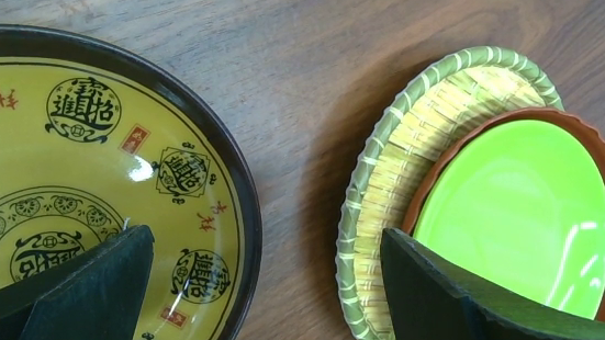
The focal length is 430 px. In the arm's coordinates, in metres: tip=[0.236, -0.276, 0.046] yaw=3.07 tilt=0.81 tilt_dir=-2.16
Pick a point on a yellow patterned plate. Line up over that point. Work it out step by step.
Yellow patterned plate: at (66, 140)
Spot straight below the gripper: (244, 223)
Gap right in the image ≈ -0.060 m
Gap up in the image ≈ 0.034 m
Image right, in the arm's axes = (cos(yaw), sin(yaw)) = (cos(3.07), sin(3.07)) = (-0.997, 0.072)
Image up, in the arm's axes = (-sin(yaw), cos(yaw)) = (-0.072, -0.997)
Move = gap right · image right + gap up · image up = -0.060 · (-0.997, 0.072) + 0.034 · (-0.072, -0.997) = (0.057, -0.038) m
Goal = tip + move = (0.236, -0.276) + (0.057, -0.038) = (0.293, -0.314) m
Distance to move = √(0.057² + (-0.038)²) = 0.069 m
Already lined up (within 0.02 m)? 0.069 ≥ 0.02, so no
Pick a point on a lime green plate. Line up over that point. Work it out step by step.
Lime green plate: at (515, 212)
Spot straight below the gripper: (244, 223)
Gap right in the image ≈ 0.159 m
Gap up in the image ≈ -0.013 m (measured parallel to the ground, though from here the point appears above the landing spot)
Image right, in the arm's axes = (cos(yaw), sin(yaw)) = (cos(3.07), sin(3.07)) = (-0.997, 0.072)
Image up, in the arm's axes = (-sin(yaw), cos(yaw)) = (-0.072, -0.997)
Move = gap right · image right + gap up · image up = 0.159 · (-0.997, 0.072) + (-0.013) · (-0.072, -0.997) = (-0.158, 0.024) m
Goal = tip + move = (0.236, -0.276) + (-0.158, 0.024) = (0.078, -0.252) m
Distance to move = √((-0.158)² + 0.024²) = 0.160 m
Already lined up (within 0.02 m)? 0.160 ≥ 0.02, so no
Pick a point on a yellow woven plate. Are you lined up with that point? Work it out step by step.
Yellow woven plate: at (478, 83)
Spot straight below the gripper: (244, 223)
Gap right in the image ≈ 0.126 m
Gap up in the image ≈ 0.056 m
Image right, in the arm's axes = (cos(yaw), sin(yaw)) = (cos(3.07), sin(3.07)) = (-0.997, 0.072)
Image up, in the arm's axes = (-sin(yaw), cos(yaw)) = (-0.072, -0.997)
Move = gap right · image right + gap up · image up = 0.126 · (-0.997, 0.072) + 0.056 · (-0.072, -0.997) = (-0.130, -0.047) m
Goal = tip + move = (0.236, -0.276) + (-0.130, -0.047) = (0.106, -0.323) m
Distance to move = √((-0.130)² + (-0.047)²) = 0.138 m
Lined up (within 0.02 m)? 0.138 ≥ 0.02, so no
